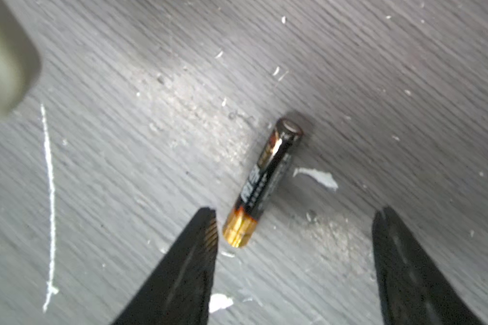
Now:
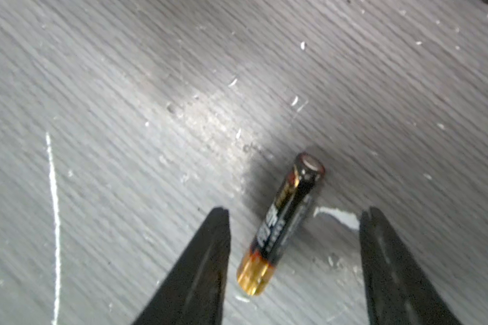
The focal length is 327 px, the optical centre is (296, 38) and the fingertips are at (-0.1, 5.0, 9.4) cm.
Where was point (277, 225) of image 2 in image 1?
[259, 182]
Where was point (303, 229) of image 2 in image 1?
[282, 187]
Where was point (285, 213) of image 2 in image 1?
[266, 171]
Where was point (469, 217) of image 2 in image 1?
[432, 173]
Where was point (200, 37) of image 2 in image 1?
[188, 12]
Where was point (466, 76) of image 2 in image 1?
[430, 46]
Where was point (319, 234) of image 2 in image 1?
[297, 193]
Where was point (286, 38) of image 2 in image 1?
[268, 13]
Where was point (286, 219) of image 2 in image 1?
[267, 177]
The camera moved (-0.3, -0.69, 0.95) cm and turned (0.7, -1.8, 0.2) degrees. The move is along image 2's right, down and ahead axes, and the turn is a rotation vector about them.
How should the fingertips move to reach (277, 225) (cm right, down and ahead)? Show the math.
In image 1: (259, 182)
Lens distortion: small
With the camera's turn undone = (259, 182) rotated by (-0.7, 1.8, -0.2) degrees = (270, 186)
Parallax in y = 186 - 225 = -39 px
Pixels from centre = 186 - 38 = 148 px
Depth = (focal length * move down - pixels from centre * move ahead) / parallax = (327 * (-0.69) - 148 * 0.95) / (-39) = (-225.63 - 140.6) / (-39) = -366.23 / (-39) = 9.4 cm
Right of the camera ~ -0.6 cm
Down from the camera ~ 5.1 cm
Offset = (right, down, depth) - fingertips = (-0.6, 5.1, 9.4) - (-0.1, 5.0, 9.4) = (-0.5, 0.1, 0.0) cm
Between the fingers? yes
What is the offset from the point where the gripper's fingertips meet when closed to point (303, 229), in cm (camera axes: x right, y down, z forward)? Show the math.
In image 1: (282, 187)
Lens distortion: small
With the camera's turn undone = (282, 187) rotated by (-0.7, 1.8, -0.2) degrees = (293, 192)
Parallax in y = 192 - 229 = -37 px
Pixels from centre = 192 - 38 = 154 px
Depth = (focal length * move down - pixels from centre * move ahead) / parallax = (327 * (-0.69) - 154 * 0.95) / (-37) = (-225.63 - 146.3) / (-37) = -371.93 / (-37) = 10.1 cm
Right of the camera ~ 0.2 cm
Down from the camera ~ 5.5 cm
Offset = (right, down, depth) - fingertips = (0.2, 5.5, 10.1) - (-0.1, 5.0, 9.4) = (0.3, 0.5, 0.7) cm
Between the fingers? yes
